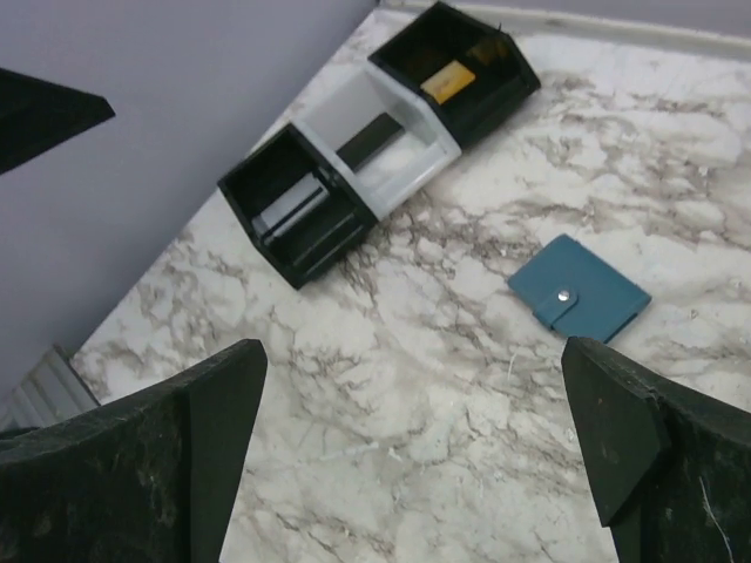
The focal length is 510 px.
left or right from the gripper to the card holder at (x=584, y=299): Right.
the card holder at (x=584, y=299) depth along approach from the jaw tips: 0.19 metres.
